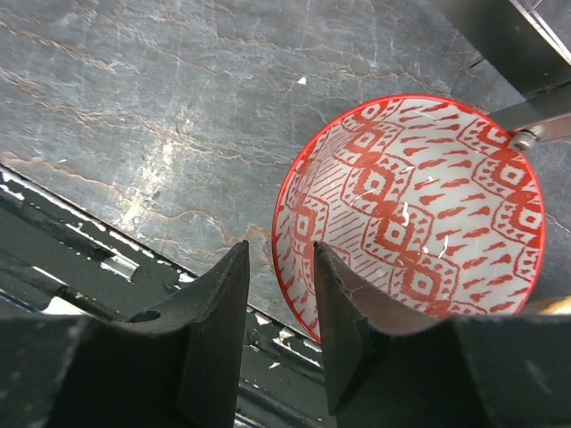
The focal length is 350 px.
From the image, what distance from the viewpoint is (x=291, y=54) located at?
19.0cm

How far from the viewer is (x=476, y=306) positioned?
163 millimetres

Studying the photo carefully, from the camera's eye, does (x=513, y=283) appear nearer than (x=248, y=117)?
Yes

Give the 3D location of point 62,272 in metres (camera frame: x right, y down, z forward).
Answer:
(-0.123, 0.032, 0.191)

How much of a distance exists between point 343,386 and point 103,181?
169mm

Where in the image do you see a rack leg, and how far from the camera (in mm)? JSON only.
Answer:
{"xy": [535, 134], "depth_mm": 135}

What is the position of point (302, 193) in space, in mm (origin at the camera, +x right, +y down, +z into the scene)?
(8, -10, 162)

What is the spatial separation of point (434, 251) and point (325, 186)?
0.228 feet

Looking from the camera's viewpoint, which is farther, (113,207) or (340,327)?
(113,207)

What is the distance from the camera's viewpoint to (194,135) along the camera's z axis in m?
0.190

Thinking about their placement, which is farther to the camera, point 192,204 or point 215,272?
point 192,204

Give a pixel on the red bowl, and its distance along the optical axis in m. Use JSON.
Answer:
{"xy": [419, 215], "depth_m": 0.189}

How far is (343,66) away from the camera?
7.58 inches

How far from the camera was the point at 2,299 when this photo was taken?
0.617ft

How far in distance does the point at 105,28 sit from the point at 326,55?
0.389ft

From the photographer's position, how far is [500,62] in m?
0.144

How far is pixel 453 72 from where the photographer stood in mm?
197

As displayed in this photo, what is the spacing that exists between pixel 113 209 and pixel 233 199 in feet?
0.216

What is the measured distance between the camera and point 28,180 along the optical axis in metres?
0.186
